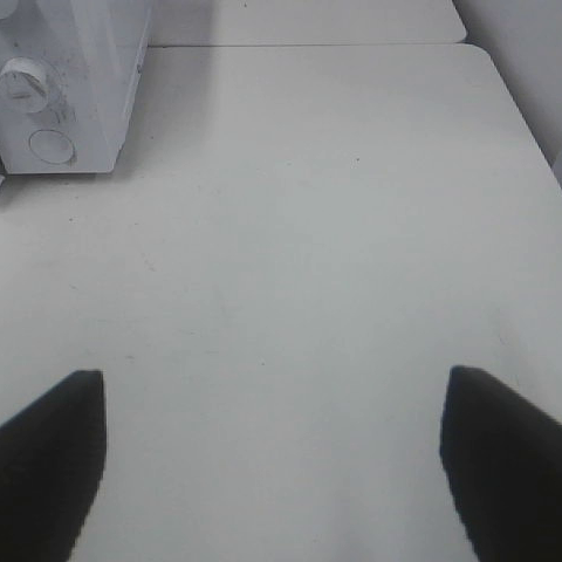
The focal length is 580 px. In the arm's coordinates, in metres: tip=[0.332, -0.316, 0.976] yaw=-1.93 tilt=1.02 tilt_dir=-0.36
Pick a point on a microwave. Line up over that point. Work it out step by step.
Microwave: pixel (52, 72)
Going straight down, the gripper lands: below the picture
Offset right in the picture ≈ -0.159 m
Offset up in the picture ≈ 0.332 m
Picture right, in the arm's axes = (cos(yaw), sin(yaw)) = (cos(-1.93), sin(-1.93)) = (-0.352, -0.936)
Picture up, in the arm's axes = (-sin(yaw), cos(yaw)) = (0.936, -0.352)
Move = offset right · picture right + offset up · picture up = -0.159 · (-0.352, -0.936) + 0.332 · (0.936, -0.352) = (0.367, 0.032) m
Target = tip + move = (0.332, -0.316) + (0.367, 0.032) = (0.699, -0.284) m
Length of the move = √(0.367² + 0.032²) = 0.368 m
Already lined up (within 0.02 m)? 0.368 ≥ 0.02, so no
